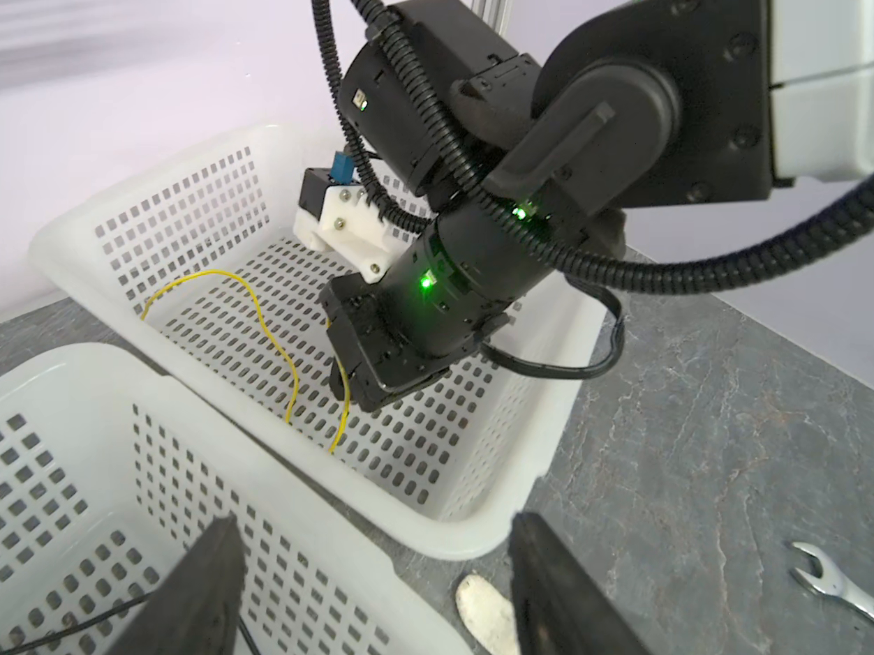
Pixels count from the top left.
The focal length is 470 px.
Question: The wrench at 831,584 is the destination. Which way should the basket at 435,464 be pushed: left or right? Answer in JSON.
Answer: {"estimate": "right"}

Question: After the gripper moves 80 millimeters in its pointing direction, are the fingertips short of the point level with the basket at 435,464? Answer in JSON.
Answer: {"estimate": true}

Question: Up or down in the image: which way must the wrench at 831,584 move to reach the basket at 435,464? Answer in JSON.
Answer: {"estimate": "up"}

